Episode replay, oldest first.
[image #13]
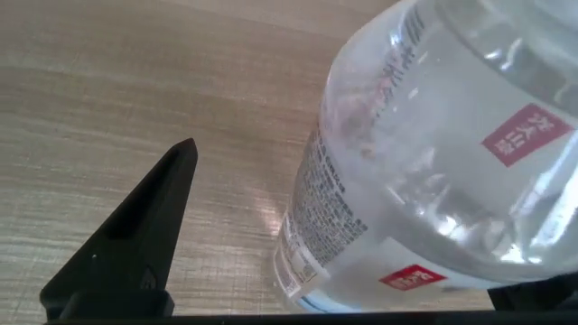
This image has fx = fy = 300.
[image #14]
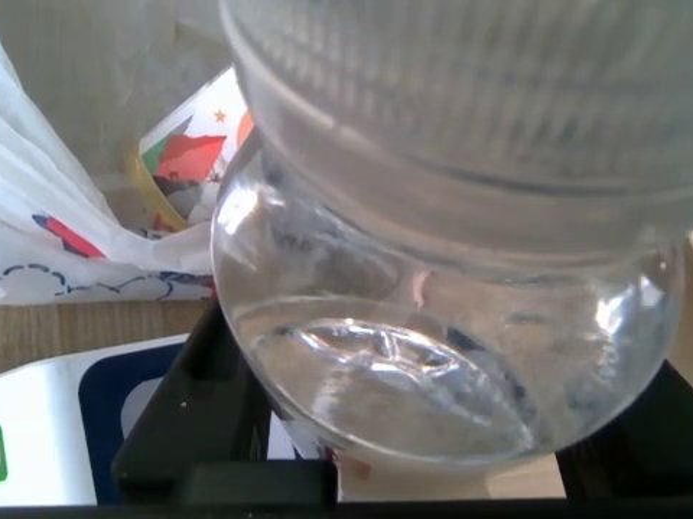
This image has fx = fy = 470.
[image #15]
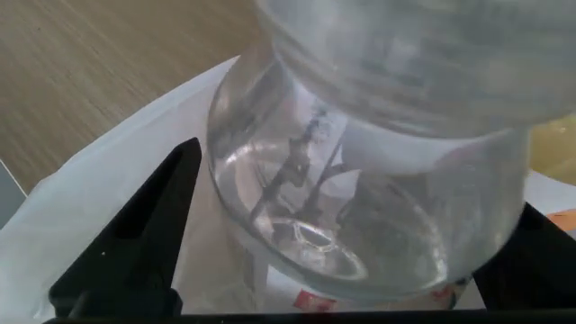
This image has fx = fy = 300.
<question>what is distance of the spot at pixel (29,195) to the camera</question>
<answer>Roughly 18.3 cm</answer>
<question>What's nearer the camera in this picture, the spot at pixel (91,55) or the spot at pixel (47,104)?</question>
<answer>The spot at pixel (47,104)</answer>
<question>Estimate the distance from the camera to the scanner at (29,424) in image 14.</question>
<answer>Roughly 13.6 cm</answer>
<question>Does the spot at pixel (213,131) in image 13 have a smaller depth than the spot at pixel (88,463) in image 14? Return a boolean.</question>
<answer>False</answer>
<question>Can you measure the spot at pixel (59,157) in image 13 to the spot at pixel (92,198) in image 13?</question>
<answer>Roughly 3.4 cm</answer>
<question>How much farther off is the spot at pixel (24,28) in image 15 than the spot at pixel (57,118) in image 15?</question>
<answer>Roughly 5.8 cm</answer>
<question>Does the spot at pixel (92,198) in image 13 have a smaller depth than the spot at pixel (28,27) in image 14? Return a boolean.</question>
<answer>True</answer>
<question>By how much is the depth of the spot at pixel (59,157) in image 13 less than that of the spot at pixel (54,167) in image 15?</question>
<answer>2.6 cm</answer>
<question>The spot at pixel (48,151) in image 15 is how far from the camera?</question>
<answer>Roughly 20.3 cm</answer>
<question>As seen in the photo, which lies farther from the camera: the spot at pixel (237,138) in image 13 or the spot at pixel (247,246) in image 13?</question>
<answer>The spot at pixel (237,138) in image 13</answer>
